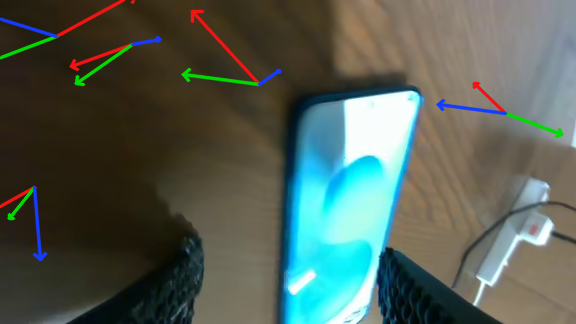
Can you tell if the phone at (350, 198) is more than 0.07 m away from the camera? yep
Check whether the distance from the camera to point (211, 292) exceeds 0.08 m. yep
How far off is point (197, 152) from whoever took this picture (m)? 0.084 m
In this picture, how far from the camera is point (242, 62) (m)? 0.084 m
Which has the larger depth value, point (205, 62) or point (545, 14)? point (545, 14)
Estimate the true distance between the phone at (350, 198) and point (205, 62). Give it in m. 0.083 m
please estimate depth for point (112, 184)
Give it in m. 0.072 m
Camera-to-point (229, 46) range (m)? 0.079 m
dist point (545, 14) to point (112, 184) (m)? 0.339 m
